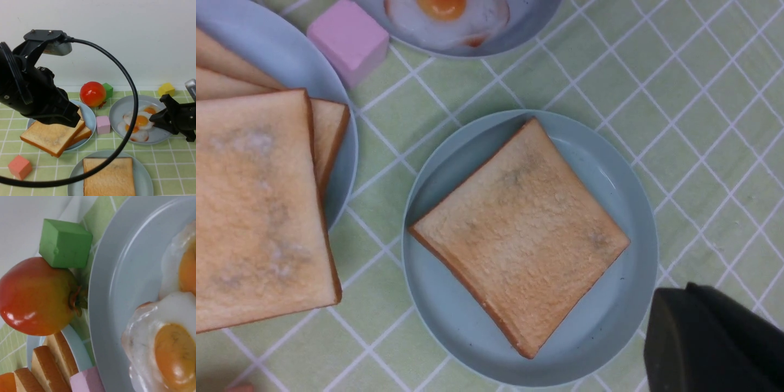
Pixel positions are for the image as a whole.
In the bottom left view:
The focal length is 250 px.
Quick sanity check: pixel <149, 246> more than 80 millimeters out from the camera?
yes
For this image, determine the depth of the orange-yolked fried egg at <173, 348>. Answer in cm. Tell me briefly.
The orange-yolked fried egg at <173, 348> appears at a camera distance of 13.5 centimeters.
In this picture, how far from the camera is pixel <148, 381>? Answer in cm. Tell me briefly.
The z-distance from the camera to pixel <148, 381> is 16.2 centimeters.
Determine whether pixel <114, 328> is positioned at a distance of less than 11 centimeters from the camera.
no
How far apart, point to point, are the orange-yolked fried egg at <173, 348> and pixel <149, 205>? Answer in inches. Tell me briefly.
Between the orange-yolked fried egg at <173, 348> and pixel <149, 205>, the distance is 3.6 inches.
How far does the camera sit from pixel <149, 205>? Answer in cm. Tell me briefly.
Pixel <149, 205> is at a depth of 15.6 centimeters.
